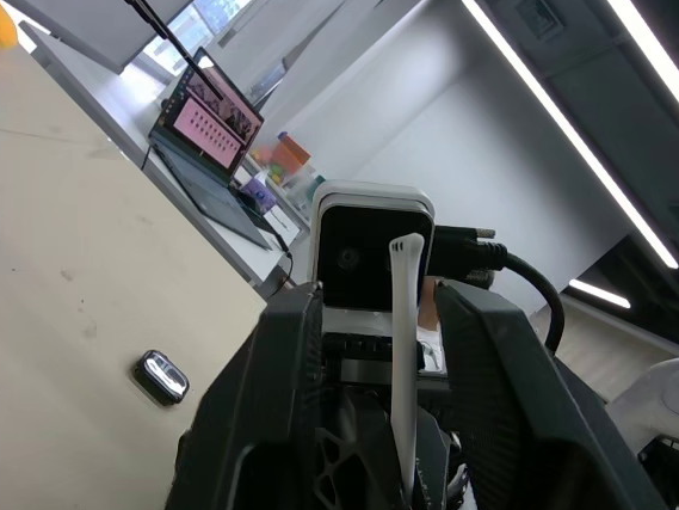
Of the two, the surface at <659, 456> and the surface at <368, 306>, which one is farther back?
The surface at <659, 456>
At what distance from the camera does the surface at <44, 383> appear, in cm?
25.2 cm
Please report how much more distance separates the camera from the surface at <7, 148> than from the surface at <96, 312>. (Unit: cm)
7.0 cm
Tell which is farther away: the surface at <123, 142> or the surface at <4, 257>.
The surface at <123, 142>
